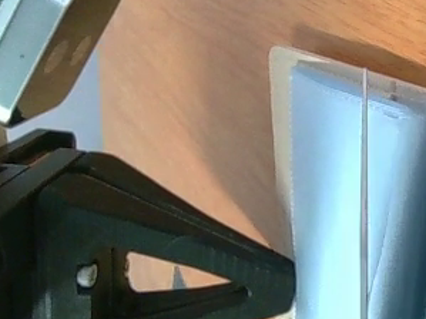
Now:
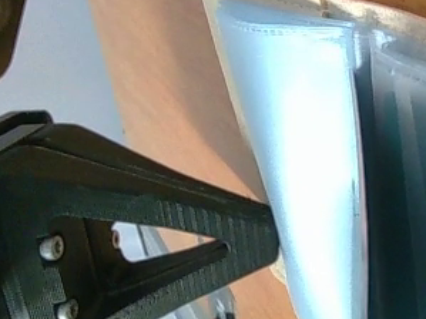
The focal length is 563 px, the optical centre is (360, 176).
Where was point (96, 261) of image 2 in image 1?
[113, 289]
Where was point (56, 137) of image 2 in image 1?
[99, 167]
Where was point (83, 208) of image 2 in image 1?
[127, 242]
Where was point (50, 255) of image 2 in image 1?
[86, 282]
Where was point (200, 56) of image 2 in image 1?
[237, 107]
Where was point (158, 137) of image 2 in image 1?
[153, 164]
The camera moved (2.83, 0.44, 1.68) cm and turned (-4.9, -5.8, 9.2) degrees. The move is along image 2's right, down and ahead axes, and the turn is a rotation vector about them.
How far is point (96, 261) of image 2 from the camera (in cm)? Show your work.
In image 1: (113, 289)
Lens distortion: small
Without the rotation = (113, 289) rotated by (4.9, 5.8, -9.2) degrees = (197, 268)
Parallax in x = 197 − 96 = 101 px
Pixels from centre = 197 − 360 = -163 px
Depth = (focal length × move right − pixels from centre × move ahead) / parallax = (563 × 2.83 − (-163) × 1.68) / 101 = (1593.29 − (-273.84)) / 101 = 1867.13 / 101 = 18.5 cm
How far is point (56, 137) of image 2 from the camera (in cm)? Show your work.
In image 1: (99, 167)
Lens distortion: small
Without the rotation = (99, 167) rotated by (4.9, 5.8, -9.2) degrees = (163, 156)
Parallax in x = 163 − 56 = 107 px
Pixels from centre = 163 − 360 = -197 px
Depth = (focal length × move right − pixels from centre × move ahead) / parallax = (563 × 2.83 − (-197) × 1.68) / 107 = (1593.29 − (-330.96)) / 107 = 1924.25 / 107 = 18.0 cm
